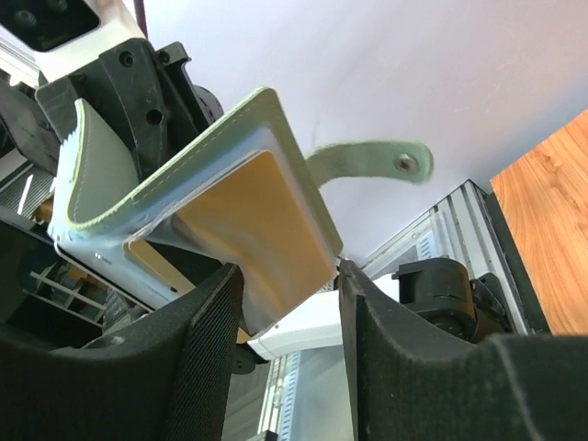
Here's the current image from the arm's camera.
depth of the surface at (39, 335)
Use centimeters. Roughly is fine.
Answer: I'd estimate 389 cm.
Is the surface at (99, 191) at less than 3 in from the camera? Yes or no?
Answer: No
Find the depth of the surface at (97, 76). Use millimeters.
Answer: 197 mm, roughly.
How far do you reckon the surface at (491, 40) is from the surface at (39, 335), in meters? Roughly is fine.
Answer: Somewhere around 4.54 m.
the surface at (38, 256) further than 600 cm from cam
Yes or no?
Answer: No
